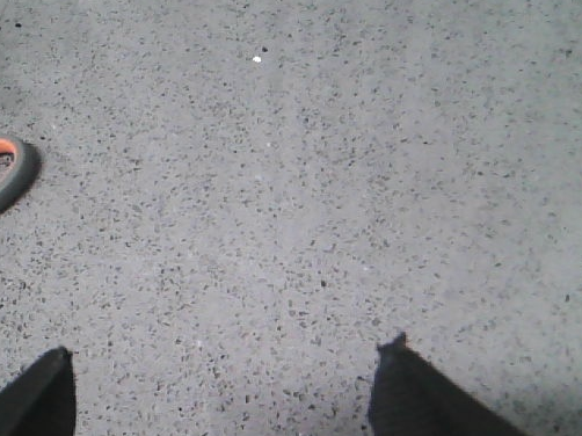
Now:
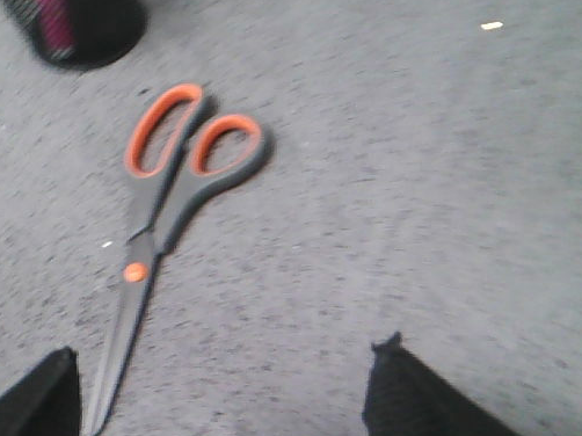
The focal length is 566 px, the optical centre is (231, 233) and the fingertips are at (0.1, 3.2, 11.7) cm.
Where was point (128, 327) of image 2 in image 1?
out of view
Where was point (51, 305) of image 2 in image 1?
out of view
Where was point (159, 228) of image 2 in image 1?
out of view
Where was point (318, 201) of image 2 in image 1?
[88, 201]
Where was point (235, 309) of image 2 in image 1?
[16, 329]
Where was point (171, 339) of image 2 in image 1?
out of view
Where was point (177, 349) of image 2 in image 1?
out of view
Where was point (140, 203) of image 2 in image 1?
out of view
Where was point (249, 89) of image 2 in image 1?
[11, 114]
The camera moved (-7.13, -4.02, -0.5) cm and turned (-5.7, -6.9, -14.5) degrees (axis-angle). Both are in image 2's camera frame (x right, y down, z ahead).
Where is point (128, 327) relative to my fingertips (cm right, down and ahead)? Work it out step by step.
Match in image 1: out of view, so can't triangulate
Estimated depth ≈ 27.1 cm
Right of the camera = (x - centre x) × depth / focal length = (128 - 231) × 27.1 / 566 = -4.9 cm
Down from the camera = (y - centre y) × depth / focal length = (327 - 233) × 27.1 / 566 = 4.5 cm
From the fingertips = (right, down, depth) - fingertips = (-4.9, 4.5, 27.1) - (0.1, 3.2, 11.7) = (-5.0, 1.3, 15.4) cm
Between the fingers? no
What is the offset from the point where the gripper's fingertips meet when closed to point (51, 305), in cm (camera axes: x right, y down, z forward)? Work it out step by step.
Match in image 1: out of view, so can't triangulate
Estimated depth ≈ 28.8 cm
Right of the camera = (x - centre x) × depth / focal length = (51 - 231) × 28.8 / 566 = -9.2 cm
Down from the camera = (y - centre y) × depth / focal length = (305 - 233) × 28.8 / 566 = 3.7 cm
From the fingertips = (right, down, depth) - fingertips = (-9.2, 3.7, 28.8) - (0.1, 3.2, 11.7) = (-9.3, 0.5, 17.1) cm
Between the fingers? no
